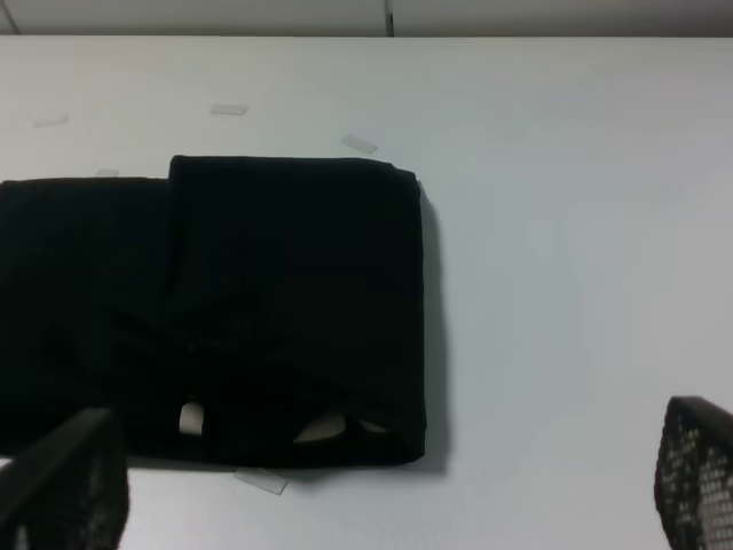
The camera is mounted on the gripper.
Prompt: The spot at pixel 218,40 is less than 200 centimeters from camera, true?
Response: Yep.

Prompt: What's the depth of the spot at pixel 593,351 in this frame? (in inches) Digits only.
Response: 17.3

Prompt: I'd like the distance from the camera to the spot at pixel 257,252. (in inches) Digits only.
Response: 17.8

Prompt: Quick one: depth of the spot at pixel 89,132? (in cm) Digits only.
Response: 61.6

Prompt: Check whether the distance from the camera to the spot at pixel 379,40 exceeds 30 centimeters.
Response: Yep.

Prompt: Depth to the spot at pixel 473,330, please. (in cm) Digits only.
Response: 45.4

